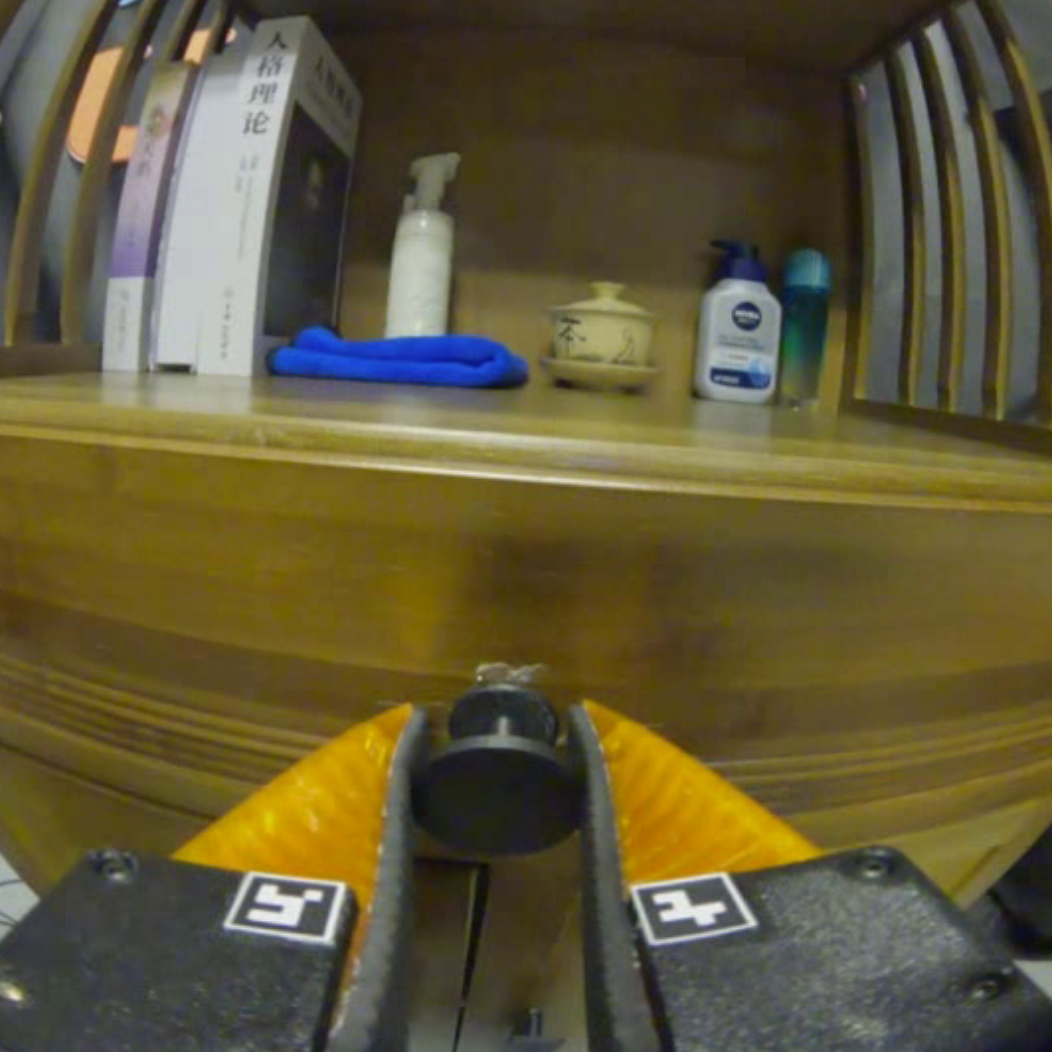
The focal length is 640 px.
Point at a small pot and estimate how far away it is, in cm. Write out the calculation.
Location: (602, 327)
Edges: (549, 317), (656, 328)
Size in pixels = √((656 - 549)² + (328 - 317)²) = 108 px
Physical size ≈ 7.0 cm
Distance = focal length × physical size / size in pixels = 640 × 7.0 / 108 = 41.5 cm
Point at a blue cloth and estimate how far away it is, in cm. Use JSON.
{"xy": [453, 360], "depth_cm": 34.8}
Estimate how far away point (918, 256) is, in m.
0.352
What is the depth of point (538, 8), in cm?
39.0
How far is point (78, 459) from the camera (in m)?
0.138
